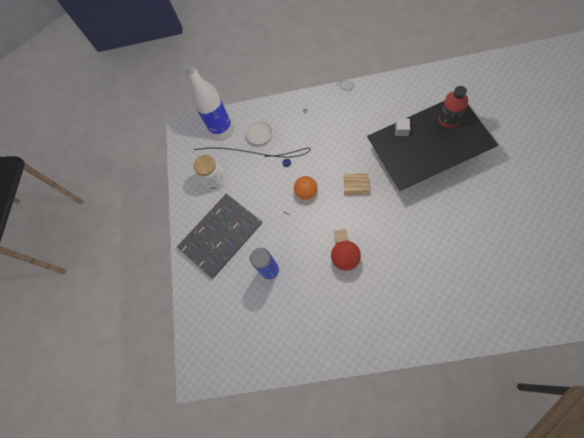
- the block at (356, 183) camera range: 1.153m
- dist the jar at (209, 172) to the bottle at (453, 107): 0.663m
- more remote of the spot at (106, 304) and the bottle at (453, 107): the spot at (106, 304)
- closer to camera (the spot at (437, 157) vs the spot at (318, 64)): the spot at (437, 157)
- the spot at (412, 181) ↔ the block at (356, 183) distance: 0.154m
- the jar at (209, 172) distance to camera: 1.141m
